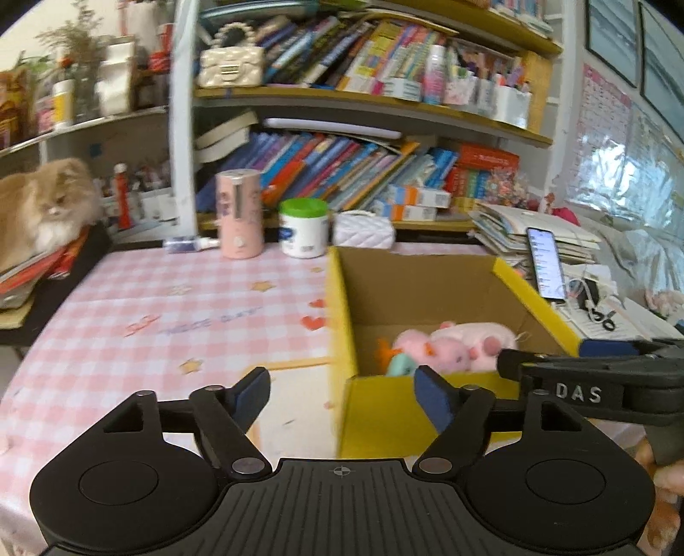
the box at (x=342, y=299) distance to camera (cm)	28.3
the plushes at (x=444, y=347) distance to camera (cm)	30.0
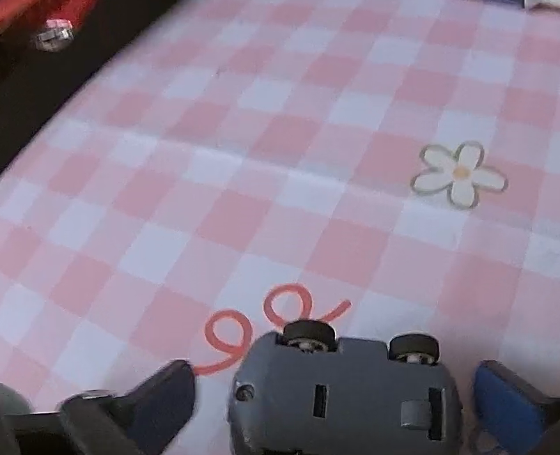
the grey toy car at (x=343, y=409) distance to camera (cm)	10.8
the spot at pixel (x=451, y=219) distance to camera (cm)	19.8
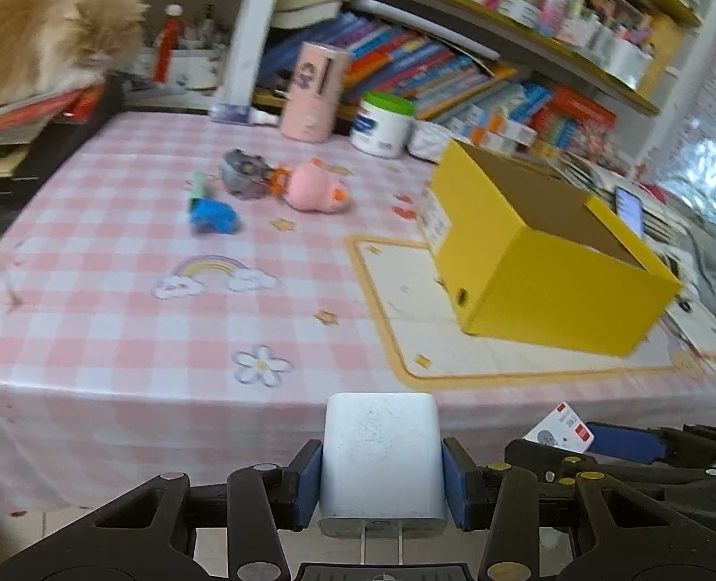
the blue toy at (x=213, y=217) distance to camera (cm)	38.7
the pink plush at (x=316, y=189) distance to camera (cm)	46.0
